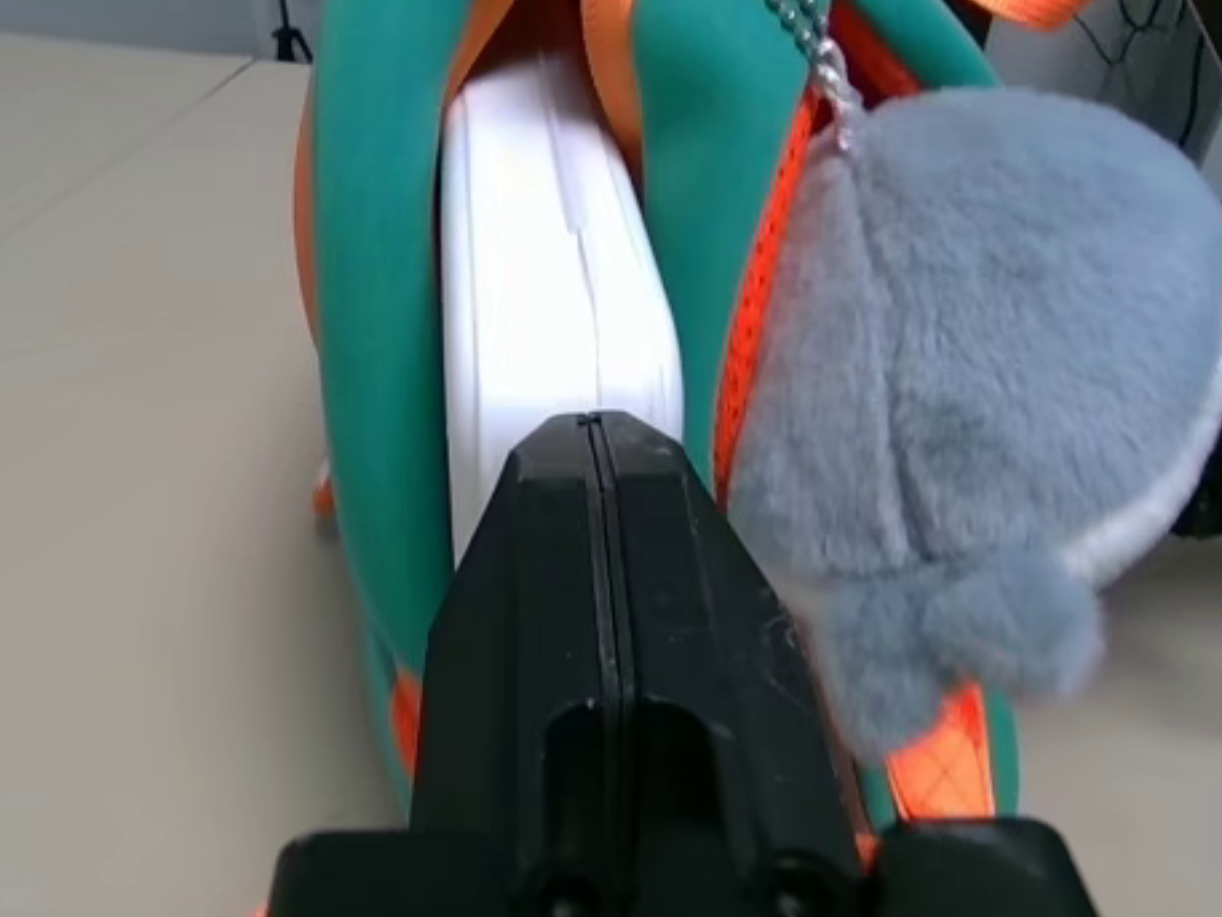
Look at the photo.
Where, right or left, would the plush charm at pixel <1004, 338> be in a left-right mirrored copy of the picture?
left
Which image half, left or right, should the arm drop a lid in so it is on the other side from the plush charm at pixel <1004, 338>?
left
